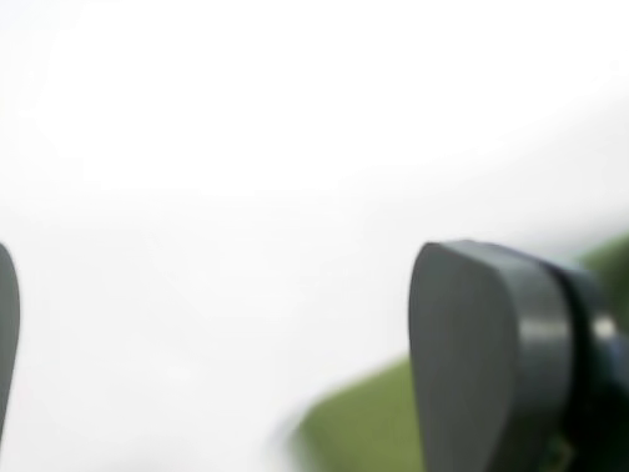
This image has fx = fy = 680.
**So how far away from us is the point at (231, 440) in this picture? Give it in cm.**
Roughly 19.0 cm from the viewpoint.

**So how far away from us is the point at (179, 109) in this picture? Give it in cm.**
Roughly 23.6 cm from the viewpoint.

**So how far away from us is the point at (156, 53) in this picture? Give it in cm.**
Roughly 24.5 cm from the viewpoint.

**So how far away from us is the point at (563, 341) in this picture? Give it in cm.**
Roughly 7.6 cm from the viewpoint.

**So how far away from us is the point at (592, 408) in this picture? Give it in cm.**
Roughly 7.8 cm from the viewpoint.

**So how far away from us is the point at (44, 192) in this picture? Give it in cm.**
Roughly 22.4 cm from the viewpoint.

